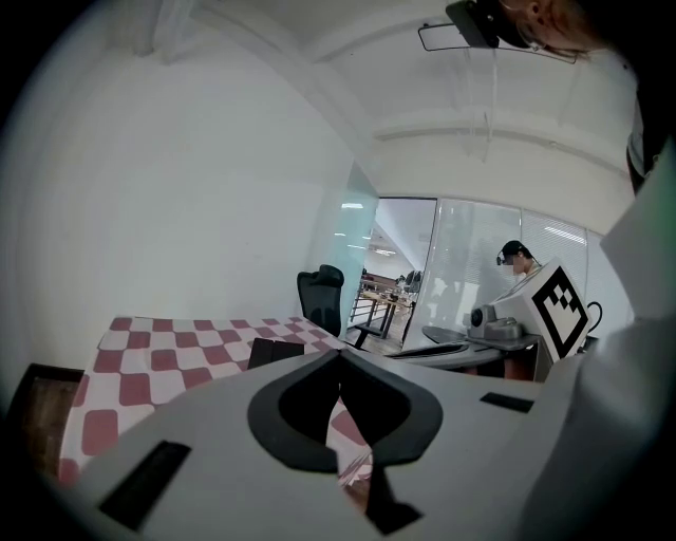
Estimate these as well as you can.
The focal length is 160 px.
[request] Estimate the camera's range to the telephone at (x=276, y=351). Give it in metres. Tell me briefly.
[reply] 0.32 metres from the camera.
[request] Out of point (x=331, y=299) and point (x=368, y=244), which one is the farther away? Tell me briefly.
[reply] Point (x=368, y=244).
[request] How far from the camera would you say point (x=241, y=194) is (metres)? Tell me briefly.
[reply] Roughly 0.92 metres from the viewpoint.
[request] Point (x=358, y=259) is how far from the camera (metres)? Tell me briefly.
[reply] Roughly 2.26 metres.
